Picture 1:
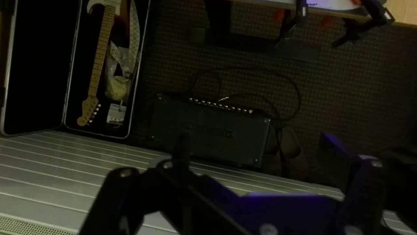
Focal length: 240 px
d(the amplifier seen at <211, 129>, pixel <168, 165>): 85.7 centimeters
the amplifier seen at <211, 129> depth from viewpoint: 97.1 centimeters
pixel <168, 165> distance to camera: 11.5 centimeters
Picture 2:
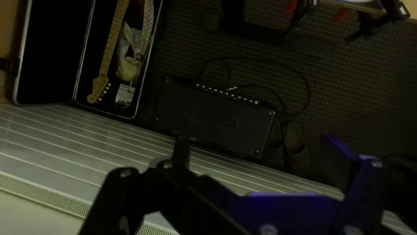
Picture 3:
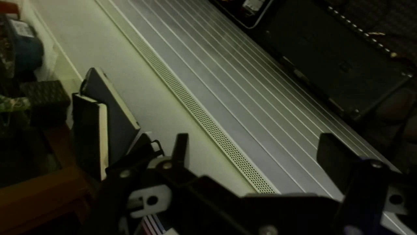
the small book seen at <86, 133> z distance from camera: 42.5 centimeters
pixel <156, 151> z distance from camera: 32.3 centimeters
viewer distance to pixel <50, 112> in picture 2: 108.1 centimeters
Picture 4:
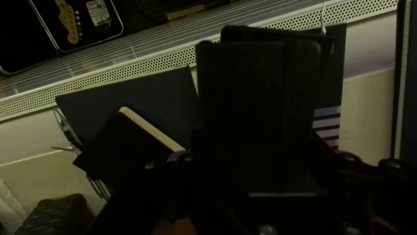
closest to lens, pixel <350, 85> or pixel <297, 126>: pixel <297, 126>
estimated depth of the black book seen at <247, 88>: 13.2 centimeters
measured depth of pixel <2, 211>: 32.6 centimeters
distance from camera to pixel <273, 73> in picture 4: 12.8 centimeters
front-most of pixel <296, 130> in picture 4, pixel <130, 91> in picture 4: pixel <296, 130> in picture 4
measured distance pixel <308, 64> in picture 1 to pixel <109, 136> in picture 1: 110.9 centimeters
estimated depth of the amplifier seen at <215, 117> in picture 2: 97.6 centimeters
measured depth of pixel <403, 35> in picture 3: 94.2 centimeters
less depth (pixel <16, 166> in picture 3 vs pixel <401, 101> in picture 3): pixel <16, 166> in picture 3
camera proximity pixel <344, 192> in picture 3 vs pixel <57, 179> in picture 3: pixel <344, 192> in picture 3
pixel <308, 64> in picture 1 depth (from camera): 124.1 centimeters
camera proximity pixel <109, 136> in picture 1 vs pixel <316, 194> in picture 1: pixel <316, 194> in picture 1
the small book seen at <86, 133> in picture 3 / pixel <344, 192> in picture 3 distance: 41.6 centimeters
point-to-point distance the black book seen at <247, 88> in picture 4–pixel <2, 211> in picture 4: 38.8 centimeters
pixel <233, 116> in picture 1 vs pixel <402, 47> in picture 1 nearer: pixel <233, 116> in picture 1
